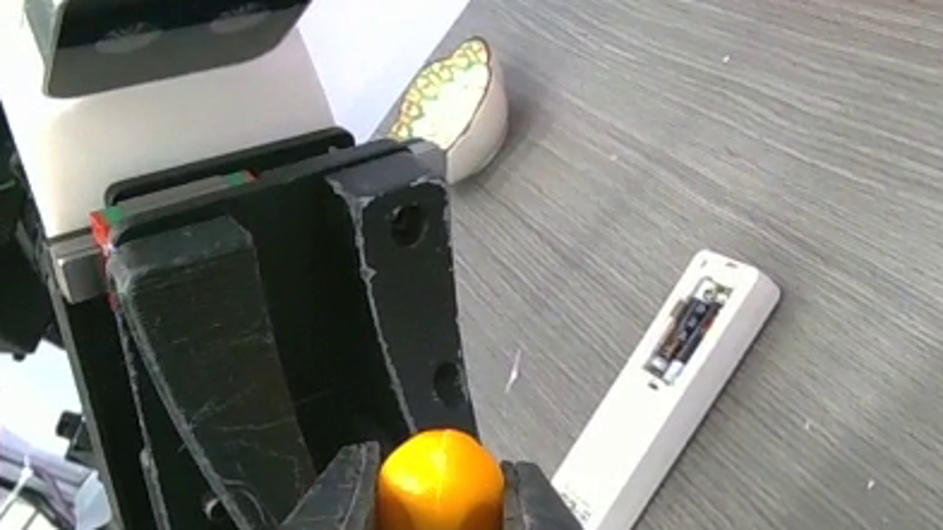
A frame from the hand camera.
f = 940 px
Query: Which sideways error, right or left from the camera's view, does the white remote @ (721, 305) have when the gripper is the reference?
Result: right
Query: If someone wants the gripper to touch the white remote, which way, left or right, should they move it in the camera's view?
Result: right
